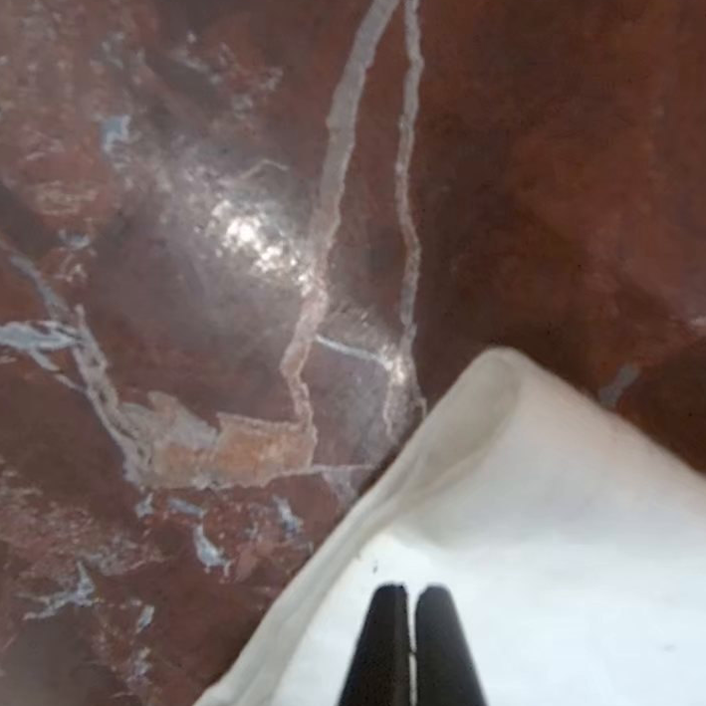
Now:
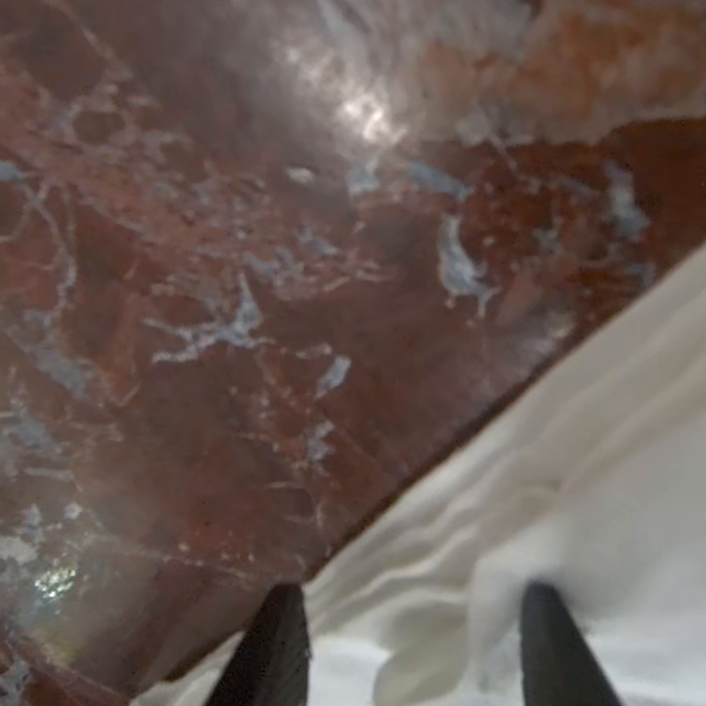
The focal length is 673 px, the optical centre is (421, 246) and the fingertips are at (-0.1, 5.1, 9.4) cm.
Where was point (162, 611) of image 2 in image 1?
out of view
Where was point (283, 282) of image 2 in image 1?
[105, 565]
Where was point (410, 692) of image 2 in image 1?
out of view
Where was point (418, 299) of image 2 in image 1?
[188, 569]
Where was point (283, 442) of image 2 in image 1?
[118, 664]
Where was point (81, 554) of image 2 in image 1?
out of view
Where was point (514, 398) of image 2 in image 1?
[256, 624]
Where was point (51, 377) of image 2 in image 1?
out of view
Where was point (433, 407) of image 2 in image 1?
[211, 632]
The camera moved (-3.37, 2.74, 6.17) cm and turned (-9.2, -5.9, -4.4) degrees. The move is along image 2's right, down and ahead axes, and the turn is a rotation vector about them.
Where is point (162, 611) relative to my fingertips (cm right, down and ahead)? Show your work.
Match in image 1: out of view, so can't triangulate
Depth: about 13.1 cm
Right of the camera: about -5.1 cm
Down from the camera: about 6.7 cm
From the fingertips = (right, down, depth) - fingertips = (-5.1, 6.7, 13.1) - (-0.1, 5.1, 9.4) = (-5.0, 1.6, 3.7) cm
Is that point where the fingertips would close? no
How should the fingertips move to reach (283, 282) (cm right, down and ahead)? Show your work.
Match in image 1: (105, 565)
Lens distortion: small, but non-square pixels can throw off triangulation
Depth: about 8.1 cm
Right of the camera = (x - centre x) * depth / focal length = (283 - 421) * 8.1 / 673 = -1.7 cm
Down from the camera = (y - centre y) * depth / focal length = (282 - 246) * 8.1 / 673 = 0.4 cm
From the fingertips = (right, down, depth) - fingertips = (-1.7, 0.4, 8.1) - (-0.1, 5.1, 9.4) = (-1.6, -4.7, -1.3) cm
Is that point where the fingertips would close? no
